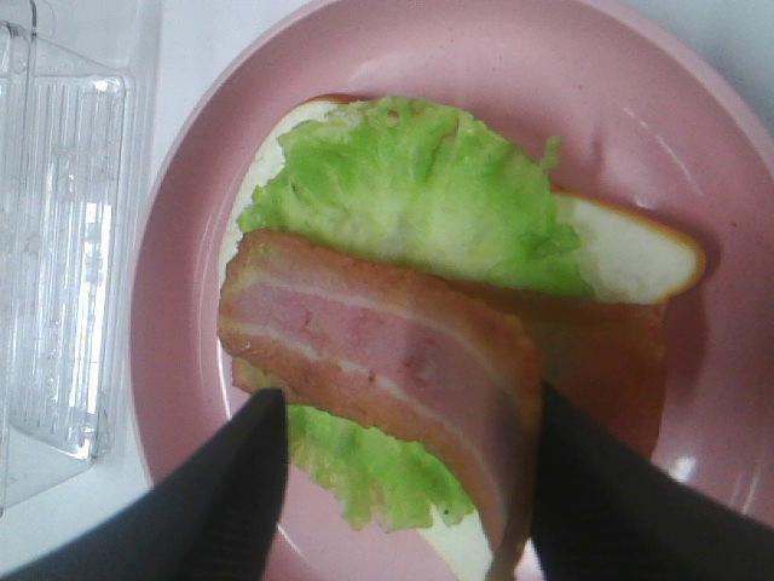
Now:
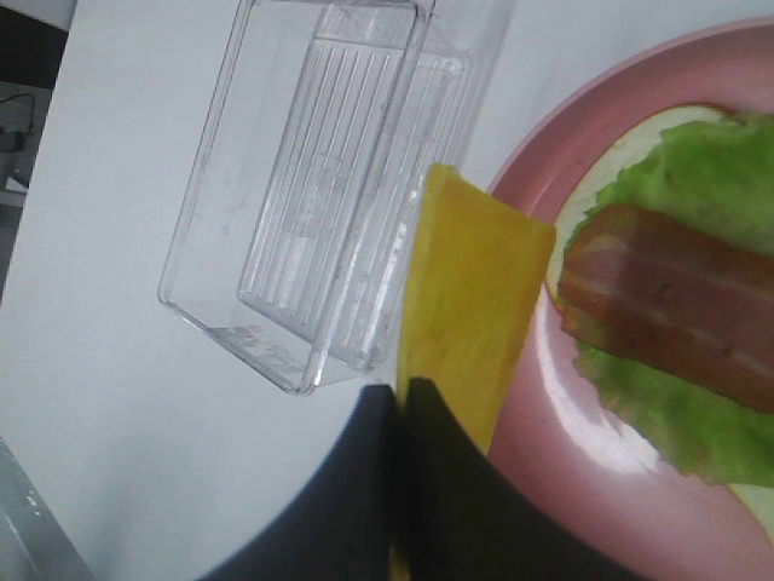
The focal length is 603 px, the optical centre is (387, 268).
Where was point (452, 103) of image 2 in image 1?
[123, 130]
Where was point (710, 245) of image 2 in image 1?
[342, 260]
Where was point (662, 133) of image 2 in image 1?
[279, 141]
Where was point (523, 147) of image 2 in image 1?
[159, 176]
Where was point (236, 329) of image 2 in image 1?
out of view
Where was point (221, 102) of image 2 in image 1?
out of view
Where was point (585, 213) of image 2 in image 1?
[236, 242]
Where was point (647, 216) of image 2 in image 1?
[284, 237]
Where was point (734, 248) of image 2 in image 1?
[363, 261]
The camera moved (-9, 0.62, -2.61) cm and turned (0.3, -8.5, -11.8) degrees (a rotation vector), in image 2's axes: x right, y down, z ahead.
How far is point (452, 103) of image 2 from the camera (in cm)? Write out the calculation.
In image 1: (123, 130)
Lens distortion: small
With the camera's turn undone = (123, 130) rotated by (-0.3, 8.5, 11.8) degrees = (255, 100)
Shift in x = 255 - 452 = -197 px
Pixels from centre = 255 - 387 = -132 px
Depth = (focal length * move right - pixels from centre * move ahead) / shift = (603 * (-9) - (-132) * (-2.61)) / (-197) = (-5427 - 344.52) / (-197) = -5771.52 / (-197) = 29.3 cm
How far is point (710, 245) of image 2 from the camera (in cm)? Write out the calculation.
In image 1: (342, 260)
Lens distortion: small
With the camera's turn undone = (342, 260) rotated by (-0.3, 8.5, 11.8) degrees = (433, 263)
Shift in x = 433 - 710 = -277 px
Pixels from centre = 433 - 387 = 46 px
Depth = (focal length * move right - pixels from centre * move ahead) / shift = (603 * (-9) - 46 * (-2.61)) / (-277) = (-5427 - (-120.06)) / (-277) = -5306.94 / (-277) = 19.2 cm
